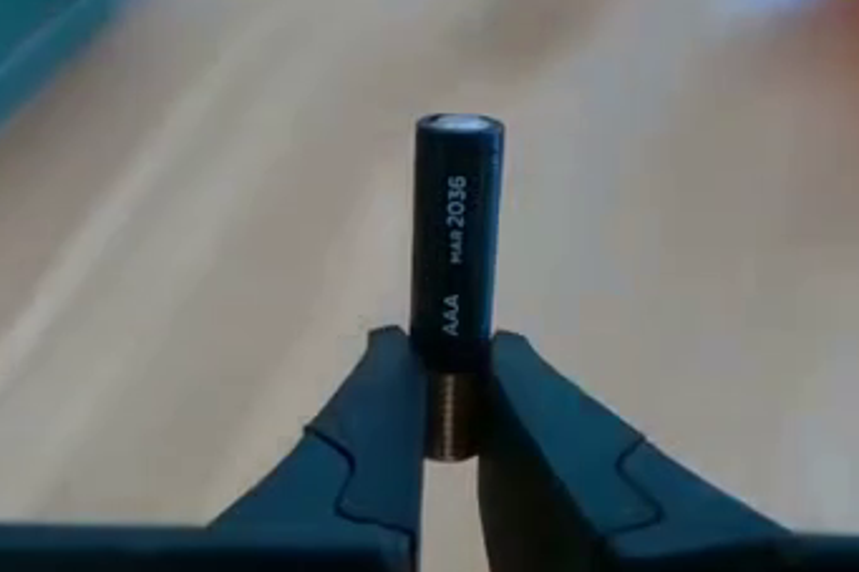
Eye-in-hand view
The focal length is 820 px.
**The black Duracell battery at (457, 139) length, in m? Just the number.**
0.042

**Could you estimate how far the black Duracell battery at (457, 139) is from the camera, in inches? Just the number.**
3.8

